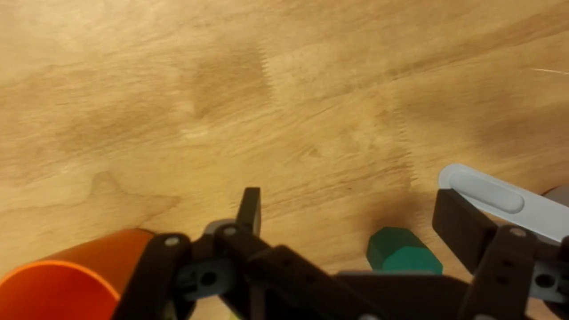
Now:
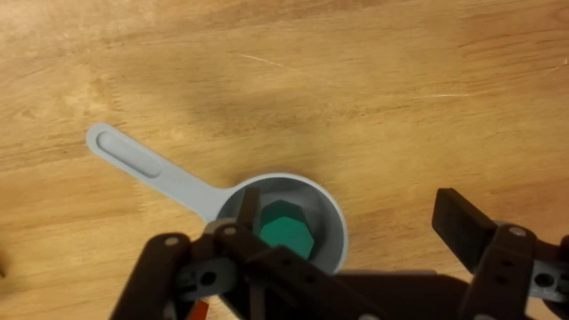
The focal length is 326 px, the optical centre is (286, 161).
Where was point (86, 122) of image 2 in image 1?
[371, 156]
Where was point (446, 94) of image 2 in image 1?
out of view
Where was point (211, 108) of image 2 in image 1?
[500, 128]
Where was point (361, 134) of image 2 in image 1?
out of view
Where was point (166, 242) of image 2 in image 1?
on the gripper
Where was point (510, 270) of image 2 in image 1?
on the gripper
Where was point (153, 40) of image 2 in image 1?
[440, 65]
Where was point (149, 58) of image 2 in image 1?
[435, 84]
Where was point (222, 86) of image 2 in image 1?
[512, 104]
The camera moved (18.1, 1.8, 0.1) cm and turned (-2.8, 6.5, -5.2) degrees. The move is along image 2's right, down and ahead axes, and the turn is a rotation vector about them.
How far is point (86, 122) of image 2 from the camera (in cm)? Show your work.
Same point in image 1: (371, 156)
Lens distortion: small
Corrected for the turn = (371, 156) rotated by (2.8, -6.5, 5.2) degrees = (333, 146)
Shift in x = 333 − 86 = 247 px
Pixels from centre = 333 − 286 = 47 px
Depth = (focal length × move right − pixels from centre × move ahead) / shift = (326 × 18.1 − 47 × 0.1) / 247 = (5900.6 − 4.7) / 247 = 5895.9 / 247 = 23.9 cm
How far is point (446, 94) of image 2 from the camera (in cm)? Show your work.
Same point in image 1: out of view, so can't triangulate
Depth by eye ≈ 25.2 cm
